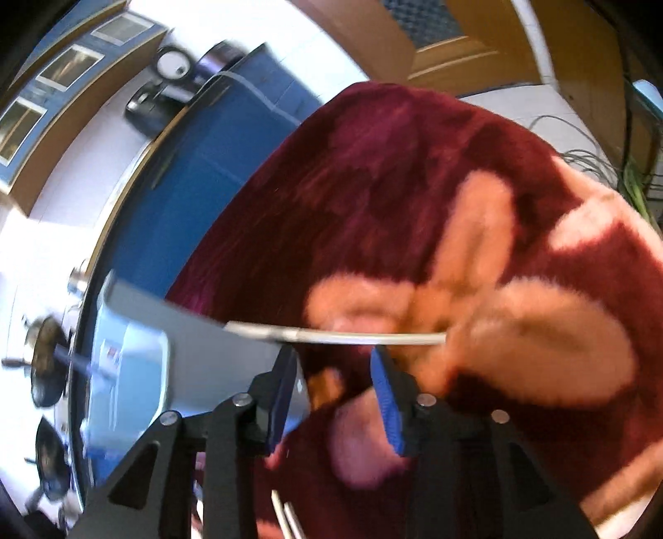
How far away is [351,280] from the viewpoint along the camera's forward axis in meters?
0.15

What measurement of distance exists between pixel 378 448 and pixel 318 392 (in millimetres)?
61

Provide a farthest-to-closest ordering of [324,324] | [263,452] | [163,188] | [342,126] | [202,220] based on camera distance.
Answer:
[202,220]
[163,188]
[342,126]
[324,324]
[263,452]

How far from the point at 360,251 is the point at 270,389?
0.09m

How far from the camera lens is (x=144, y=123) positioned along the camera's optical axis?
2.149ft

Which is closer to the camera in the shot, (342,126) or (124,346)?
(124,346)

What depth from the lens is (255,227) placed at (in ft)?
0.83

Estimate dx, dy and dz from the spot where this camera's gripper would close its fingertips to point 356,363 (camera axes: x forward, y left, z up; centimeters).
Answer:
(1.0, -1.3, -0.7)

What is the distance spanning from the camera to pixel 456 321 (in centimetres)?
10.3

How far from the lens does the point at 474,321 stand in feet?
0.30

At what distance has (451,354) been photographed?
9.2cm

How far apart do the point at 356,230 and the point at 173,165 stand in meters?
0.70

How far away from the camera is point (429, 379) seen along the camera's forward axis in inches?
3.69

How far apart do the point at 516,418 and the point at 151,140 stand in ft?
4.22

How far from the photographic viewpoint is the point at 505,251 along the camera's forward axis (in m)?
0.10

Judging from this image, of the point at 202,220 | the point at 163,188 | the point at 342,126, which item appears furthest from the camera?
the point at 202,220

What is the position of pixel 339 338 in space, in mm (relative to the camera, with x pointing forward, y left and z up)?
(146, -4, -29)

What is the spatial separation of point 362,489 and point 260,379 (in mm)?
71

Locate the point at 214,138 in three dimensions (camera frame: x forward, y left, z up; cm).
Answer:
(66.3, 38.7, 48.9)

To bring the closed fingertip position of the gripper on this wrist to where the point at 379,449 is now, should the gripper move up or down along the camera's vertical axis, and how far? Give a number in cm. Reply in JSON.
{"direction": "down", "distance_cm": 3.4}

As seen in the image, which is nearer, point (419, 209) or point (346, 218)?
point (419, 209)

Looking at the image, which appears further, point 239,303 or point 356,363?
point 239,303

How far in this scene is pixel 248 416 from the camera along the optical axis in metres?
0.07

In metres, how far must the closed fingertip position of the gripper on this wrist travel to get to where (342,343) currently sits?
0.02

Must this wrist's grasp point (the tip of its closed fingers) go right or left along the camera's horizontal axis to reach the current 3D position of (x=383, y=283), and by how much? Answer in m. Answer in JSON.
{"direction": "right", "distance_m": 0.027}

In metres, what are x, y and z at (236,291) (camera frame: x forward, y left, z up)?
(0.228, 0.090, -0.003)

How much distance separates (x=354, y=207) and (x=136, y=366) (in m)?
0.18
